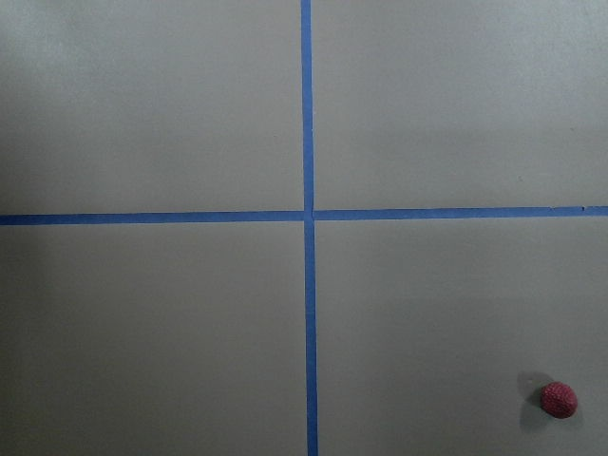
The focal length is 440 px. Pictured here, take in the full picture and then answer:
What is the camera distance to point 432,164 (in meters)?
0.428

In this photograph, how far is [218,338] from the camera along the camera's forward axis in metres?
0.419

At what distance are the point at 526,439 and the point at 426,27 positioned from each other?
1.335 ft

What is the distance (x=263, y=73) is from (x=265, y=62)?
0.012 m

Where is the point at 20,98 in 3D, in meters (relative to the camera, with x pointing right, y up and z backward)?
(-0.281, 0.131, -0.435)

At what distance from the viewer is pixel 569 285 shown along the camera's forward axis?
1.381ft

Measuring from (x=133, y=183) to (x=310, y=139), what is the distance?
0.177 metres

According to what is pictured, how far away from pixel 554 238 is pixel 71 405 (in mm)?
486

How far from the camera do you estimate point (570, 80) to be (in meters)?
0.432

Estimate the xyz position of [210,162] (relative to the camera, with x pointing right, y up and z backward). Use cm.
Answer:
(-9.1, 6.6, -42.9)

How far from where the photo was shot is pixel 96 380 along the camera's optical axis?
0.418 m

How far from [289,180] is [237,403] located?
8.55 inches

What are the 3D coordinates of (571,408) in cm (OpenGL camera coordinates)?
(23.4, -15.6, -38.5)

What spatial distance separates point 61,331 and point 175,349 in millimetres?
111

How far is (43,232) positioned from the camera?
42.6 centimetres

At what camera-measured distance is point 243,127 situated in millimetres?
431

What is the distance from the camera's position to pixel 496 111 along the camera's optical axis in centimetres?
43.1

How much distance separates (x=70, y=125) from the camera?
43.2 centimetres
